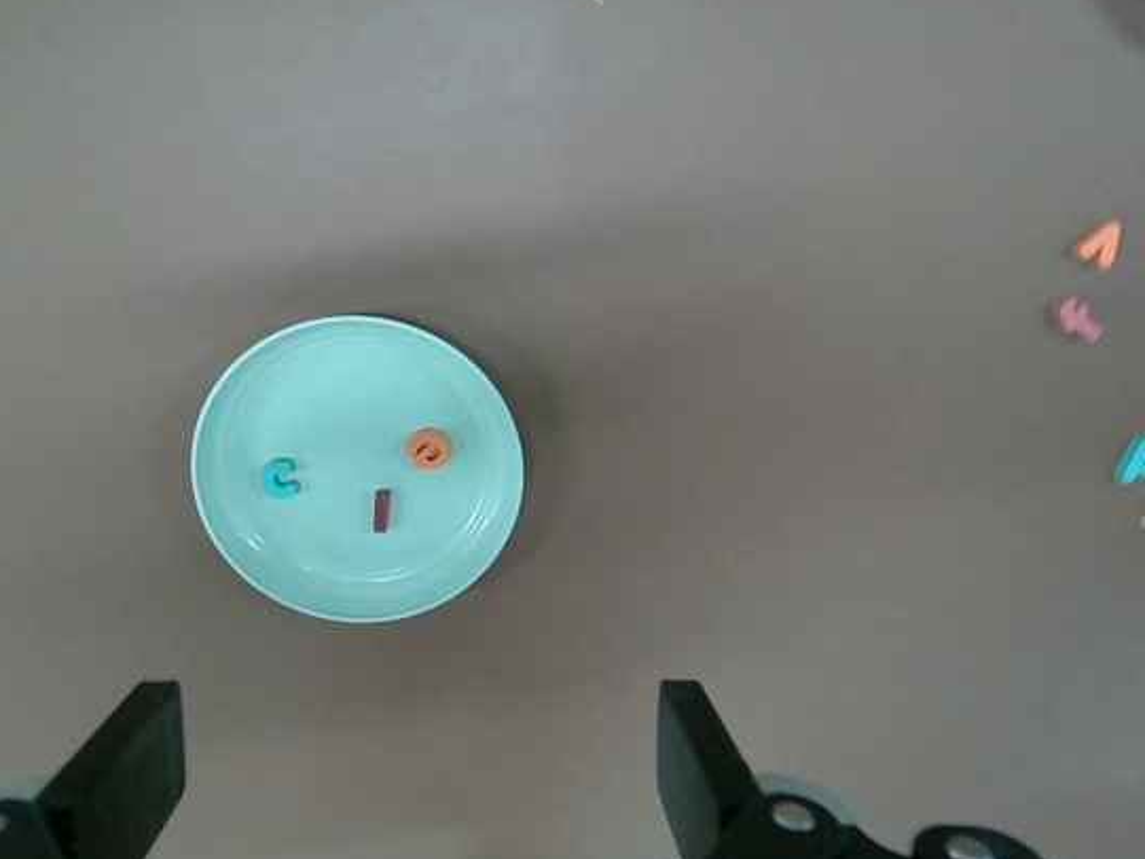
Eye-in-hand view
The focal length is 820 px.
For the green plate, the width is 19.8 centimeters.
The distance from the camera to the green plate comes out to 49.7 centimeters.
